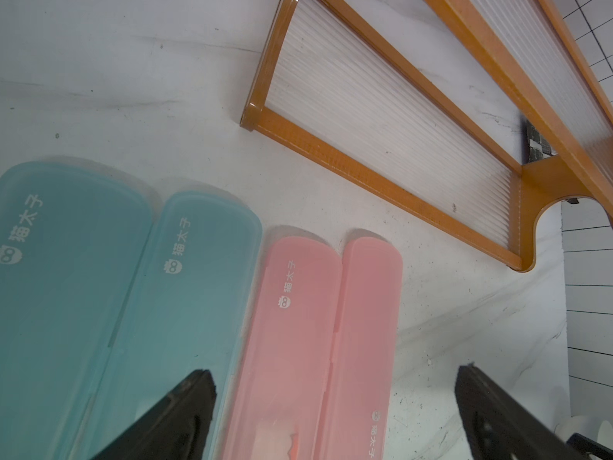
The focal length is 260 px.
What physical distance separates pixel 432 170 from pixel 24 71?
394 millimetres

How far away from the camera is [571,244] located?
59.5 cm

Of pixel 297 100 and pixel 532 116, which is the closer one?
pixel 532 116

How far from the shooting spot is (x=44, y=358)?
152mm

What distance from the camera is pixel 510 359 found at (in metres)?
0.412

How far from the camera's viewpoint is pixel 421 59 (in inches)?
15.08

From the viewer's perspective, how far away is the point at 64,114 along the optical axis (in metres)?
0.183

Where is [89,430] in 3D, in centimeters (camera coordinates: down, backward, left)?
(10.9, -16.0, 12.5)

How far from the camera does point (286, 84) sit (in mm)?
257

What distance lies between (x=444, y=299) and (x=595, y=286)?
1.699 ft

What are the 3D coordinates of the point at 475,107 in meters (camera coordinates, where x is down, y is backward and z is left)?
(-0.206, -0.446, -0.306)

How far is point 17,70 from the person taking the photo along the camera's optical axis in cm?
17.5

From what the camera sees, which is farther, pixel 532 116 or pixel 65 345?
pixel 532 116

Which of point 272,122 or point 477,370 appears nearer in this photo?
point 477,370

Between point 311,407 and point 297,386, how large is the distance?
2.4 cm

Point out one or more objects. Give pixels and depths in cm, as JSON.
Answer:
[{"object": "teal cases", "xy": [104, 299], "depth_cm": 16.7}, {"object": "pink cases", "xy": [305, 318], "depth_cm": 22.9}]

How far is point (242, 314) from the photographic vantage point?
0.205 meters

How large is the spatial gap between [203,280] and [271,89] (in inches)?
6.82
